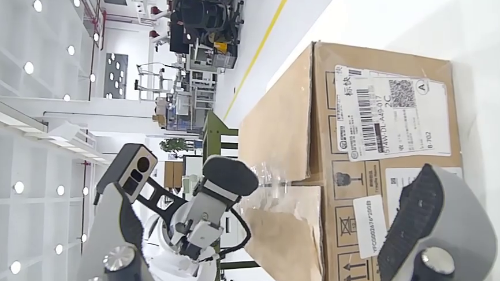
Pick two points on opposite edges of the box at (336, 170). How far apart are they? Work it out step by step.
True size ≈ 29.1 cm
Edges: (271, 275), (409, 55)
Size in the image = sqrt((409 - 271)^2 + (275 - 55)^2) = 260 px
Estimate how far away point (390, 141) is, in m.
0.244
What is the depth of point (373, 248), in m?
0.229
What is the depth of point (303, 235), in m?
0.249
